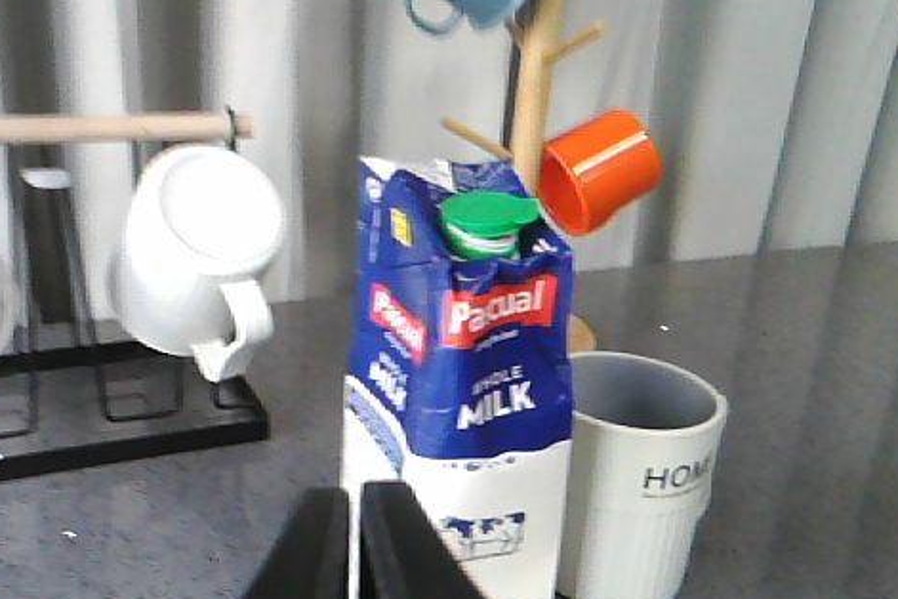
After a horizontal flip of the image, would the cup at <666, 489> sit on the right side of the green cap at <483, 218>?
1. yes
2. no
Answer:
2.
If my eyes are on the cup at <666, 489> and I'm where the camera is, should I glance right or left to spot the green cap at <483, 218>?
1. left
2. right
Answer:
1.
